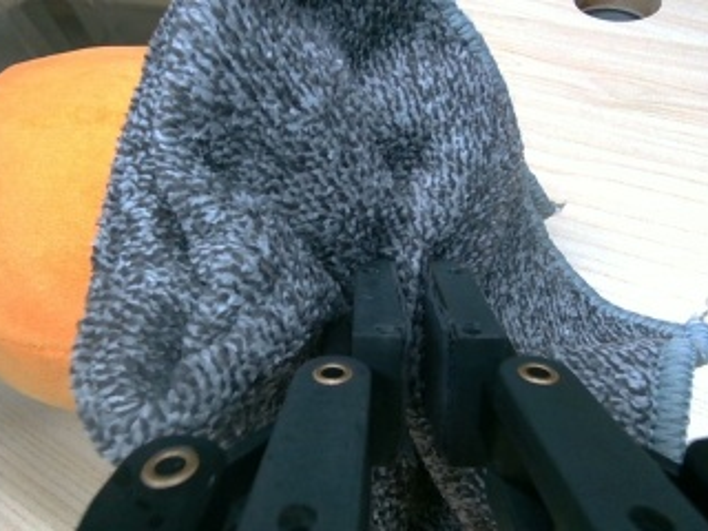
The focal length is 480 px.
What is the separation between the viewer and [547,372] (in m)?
0.070

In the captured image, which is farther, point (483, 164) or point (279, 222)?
point (483, 164)

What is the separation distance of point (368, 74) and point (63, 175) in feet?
0.219

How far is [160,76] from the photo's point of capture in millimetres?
85

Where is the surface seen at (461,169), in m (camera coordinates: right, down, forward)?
(0.025, -0.022, 0.111)

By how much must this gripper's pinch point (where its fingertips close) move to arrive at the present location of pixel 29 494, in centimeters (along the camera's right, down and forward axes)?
(-12.1, 7.1, 5.2)

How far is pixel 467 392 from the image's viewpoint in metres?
0.078

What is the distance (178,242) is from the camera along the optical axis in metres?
0.089

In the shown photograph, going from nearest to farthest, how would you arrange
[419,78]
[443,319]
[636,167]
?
[443,319] → [419,78] → [636,167]

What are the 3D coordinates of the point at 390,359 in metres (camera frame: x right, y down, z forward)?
(0.006, 0.015, 0.077)

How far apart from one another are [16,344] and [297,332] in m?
0.059

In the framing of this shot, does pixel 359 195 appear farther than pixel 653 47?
No

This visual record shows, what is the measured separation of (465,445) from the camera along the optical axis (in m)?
0.079

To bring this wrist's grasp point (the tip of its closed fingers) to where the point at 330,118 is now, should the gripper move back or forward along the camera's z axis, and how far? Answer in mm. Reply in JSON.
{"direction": "back", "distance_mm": 18}

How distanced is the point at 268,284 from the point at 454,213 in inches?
1.90

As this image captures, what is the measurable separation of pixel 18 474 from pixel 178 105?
156 mm

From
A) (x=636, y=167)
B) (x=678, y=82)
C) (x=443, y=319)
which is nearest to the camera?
(x=443, y=319)

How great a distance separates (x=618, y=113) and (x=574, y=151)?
37 millimetres

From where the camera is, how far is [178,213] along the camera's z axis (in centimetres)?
8.8

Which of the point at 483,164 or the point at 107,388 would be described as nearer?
the point at 107,388

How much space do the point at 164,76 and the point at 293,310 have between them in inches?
1.85

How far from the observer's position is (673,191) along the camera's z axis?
20.3cm

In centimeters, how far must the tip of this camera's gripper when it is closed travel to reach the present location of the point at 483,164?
3.7

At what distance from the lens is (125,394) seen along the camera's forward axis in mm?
84

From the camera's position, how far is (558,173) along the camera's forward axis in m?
0.217

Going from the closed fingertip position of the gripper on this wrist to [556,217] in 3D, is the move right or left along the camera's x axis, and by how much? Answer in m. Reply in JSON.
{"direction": "right", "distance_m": 0.075}

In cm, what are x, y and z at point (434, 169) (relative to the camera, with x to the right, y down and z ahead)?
(1.9, -2.2, 10.9)
